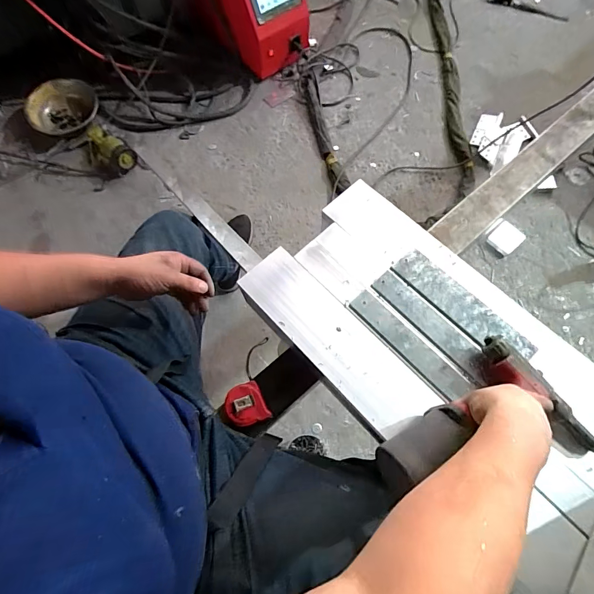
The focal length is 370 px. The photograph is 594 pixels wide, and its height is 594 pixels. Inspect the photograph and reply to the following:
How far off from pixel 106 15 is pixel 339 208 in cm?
127.5

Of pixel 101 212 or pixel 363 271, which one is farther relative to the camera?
pixel 101 212

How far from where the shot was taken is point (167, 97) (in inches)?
57.01

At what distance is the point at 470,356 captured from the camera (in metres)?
0.560

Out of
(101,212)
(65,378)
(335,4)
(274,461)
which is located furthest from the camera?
(335,4)

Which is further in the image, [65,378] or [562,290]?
[562,290]

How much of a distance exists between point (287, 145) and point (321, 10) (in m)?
0.801

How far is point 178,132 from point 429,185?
3.150ft

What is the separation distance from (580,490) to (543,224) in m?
1.035

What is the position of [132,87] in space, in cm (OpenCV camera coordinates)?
(-63.7, -80.8, 142.9)

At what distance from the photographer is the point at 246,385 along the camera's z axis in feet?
2.064

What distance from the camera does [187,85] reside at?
1483 millimetres

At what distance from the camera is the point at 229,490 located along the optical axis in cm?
46.9

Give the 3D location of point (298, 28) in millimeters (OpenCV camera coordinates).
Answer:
(6, -1063, 1465)

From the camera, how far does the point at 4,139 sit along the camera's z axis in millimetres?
1431

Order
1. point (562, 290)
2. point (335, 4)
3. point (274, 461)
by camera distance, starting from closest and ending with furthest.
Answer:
point (274, 461) → point (562, 290) → point (335, 4)

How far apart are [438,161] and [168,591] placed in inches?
56.58

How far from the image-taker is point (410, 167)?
4.463ft

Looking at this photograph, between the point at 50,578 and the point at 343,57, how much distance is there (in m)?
1.853

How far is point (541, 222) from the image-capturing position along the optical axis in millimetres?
1269

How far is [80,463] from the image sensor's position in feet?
0.864

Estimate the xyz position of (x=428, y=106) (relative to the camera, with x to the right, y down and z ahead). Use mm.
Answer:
(537, -775, 1509)

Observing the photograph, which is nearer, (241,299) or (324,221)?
(324,221)
